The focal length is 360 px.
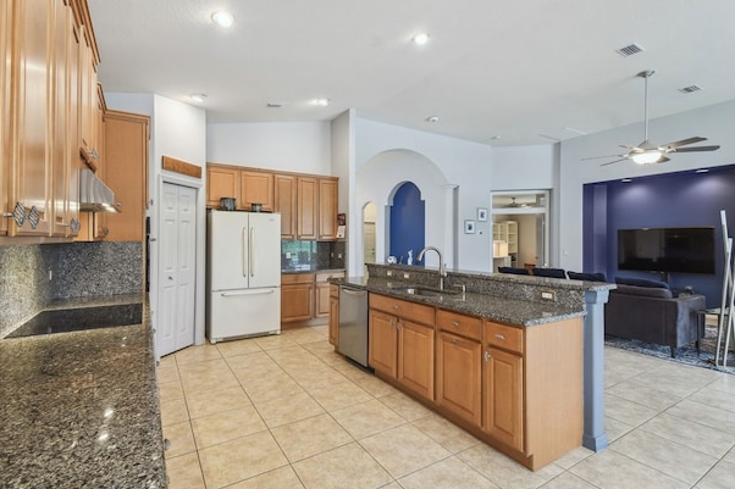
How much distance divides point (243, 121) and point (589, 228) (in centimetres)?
674

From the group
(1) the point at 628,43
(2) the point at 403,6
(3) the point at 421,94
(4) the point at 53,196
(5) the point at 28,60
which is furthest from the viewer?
(3) the point at 421,94

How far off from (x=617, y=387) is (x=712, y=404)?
678mm

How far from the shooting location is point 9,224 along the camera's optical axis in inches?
32.6

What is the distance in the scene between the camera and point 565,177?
751 centimetres

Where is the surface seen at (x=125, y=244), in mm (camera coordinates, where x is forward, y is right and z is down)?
(3030, -1984, 2)

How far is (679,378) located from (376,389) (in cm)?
308

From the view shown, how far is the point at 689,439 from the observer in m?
2.49

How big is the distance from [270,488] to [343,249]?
4.14 meters

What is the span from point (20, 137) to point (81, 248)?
2.44m

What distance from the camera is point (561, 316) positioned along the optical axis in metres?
2.24

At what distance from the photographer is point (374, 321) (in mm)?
3605

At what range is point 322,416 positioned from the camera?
9.42ft

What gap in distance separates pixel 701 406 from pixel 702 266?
14.0 ft

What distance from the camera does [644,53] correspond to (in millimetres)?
3979

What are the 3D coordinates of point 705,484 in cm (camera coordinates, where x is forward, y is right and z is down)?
(203, 193, 138)

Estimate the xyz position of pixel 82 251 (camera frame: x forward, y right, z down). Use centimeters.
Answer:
(290, -223, 6)

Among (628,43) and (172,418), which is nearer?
(172,418)

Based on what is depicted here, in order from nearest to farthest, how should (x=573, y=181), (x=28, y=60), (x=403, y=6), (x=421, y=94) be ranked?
1. (x=28, y=60)
2. (x=403, y=6)
3. (x=421, y=94)
4. (x=573, y=181)

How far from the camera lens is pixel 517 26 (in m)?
3.46

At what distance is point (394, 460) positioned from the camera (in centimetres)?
228

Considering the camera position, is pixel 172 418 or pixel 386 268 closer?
pixel 172 418

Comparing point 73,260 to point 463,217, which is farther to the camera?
point 463,217
